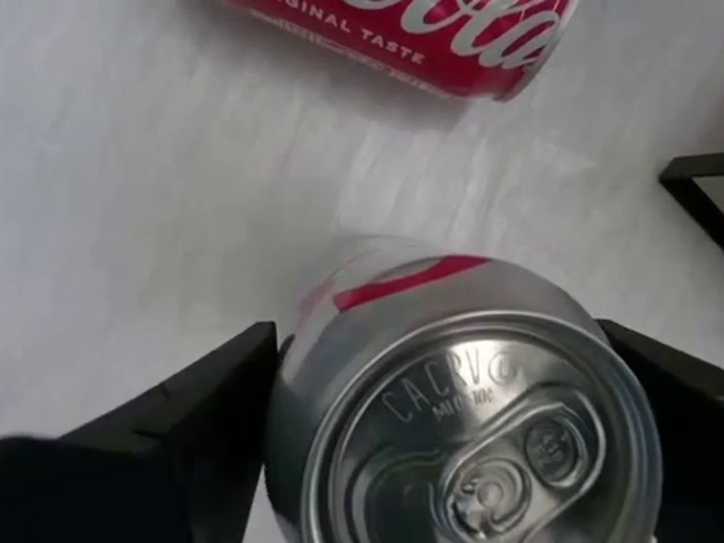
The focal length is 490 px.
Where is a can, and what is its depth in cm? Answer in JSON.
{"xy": [462, 424], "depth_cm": 6.7}
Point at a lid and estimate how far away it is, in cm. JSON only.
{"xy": [492, 445], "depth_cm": 6.7}
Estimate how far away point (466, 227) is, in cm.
19.5
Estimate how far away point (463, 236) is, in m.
0.195
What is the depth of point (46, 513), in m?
0.042
